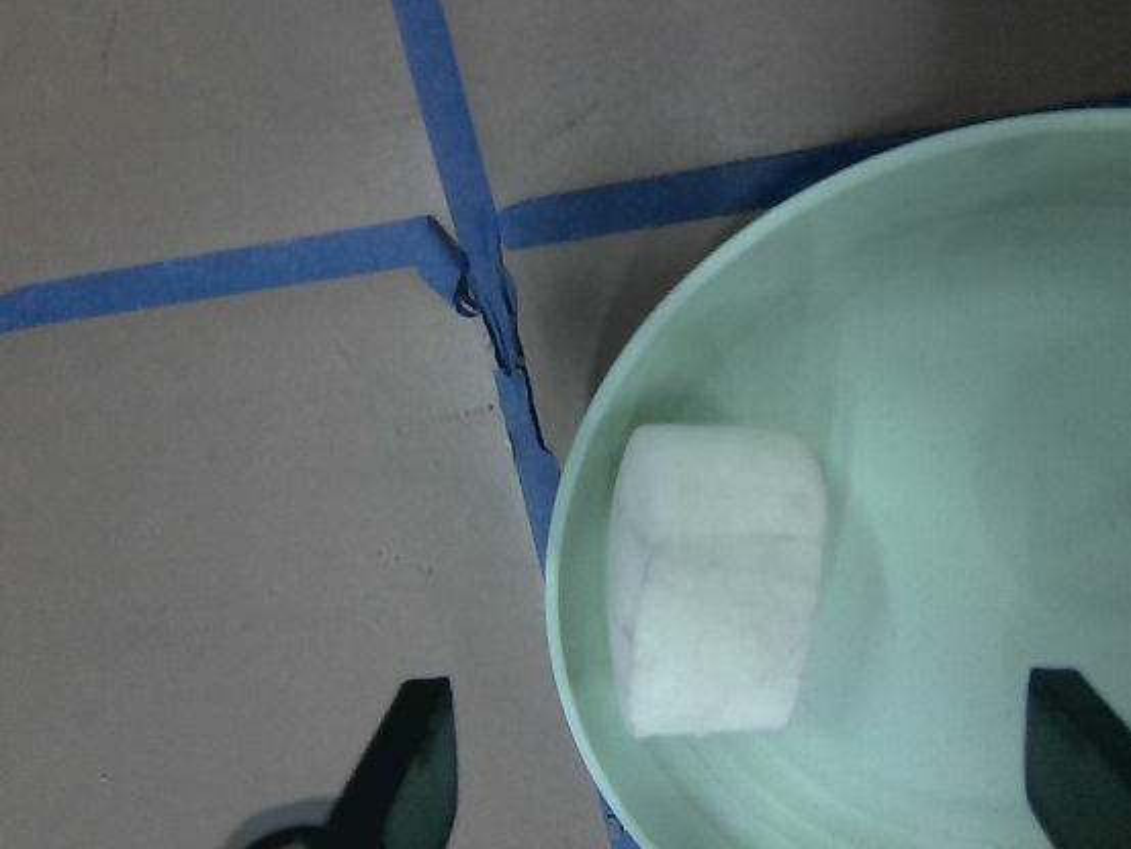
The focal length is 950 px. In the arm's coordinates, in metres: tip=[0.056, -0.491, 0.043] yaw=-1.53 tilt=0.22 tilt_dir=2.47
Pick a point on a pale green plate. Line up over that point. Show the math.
Pale green plate: at (1019, 326)
Where the gripper would land: (736, 675)
Offset right in the image ≈ 0.051 m
Offset up in the image ≈ 0.054 m
Image right, in the arm's axes = (cos(yaw), sin(yaw)) = (cos(-1.53), sin(-1.53)) = (0.041, -0.999)
Image up, in the arm's axes = (-sin(yaw), cos(yaw)) = (0.999, 0.041)
Move = offset right × image right + offset up × image up = 0.051 × (0.041, -0.999) + 0.054 × (0.999, 0.041) = (0.056, -0.049) m
Target = tip + move = (0.056, -0.491) + (0.056, -0.049) = (0.112, -0.540) m
Length of the move = √(0.056² + (-0.049)²) = 0.074 m
Lined up already (within 0.02 m)? 0.074 ≥ 0.02, so no
